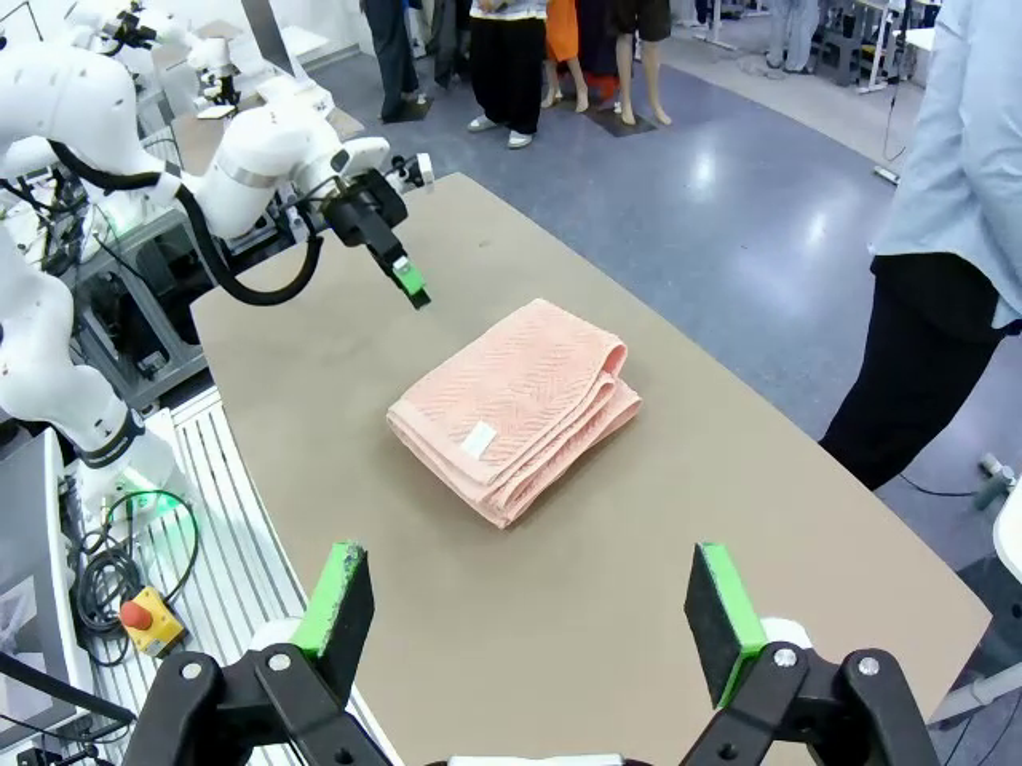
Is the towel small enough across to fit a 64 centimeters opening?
yes
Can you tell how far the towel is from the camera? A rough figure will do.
64 centimeters
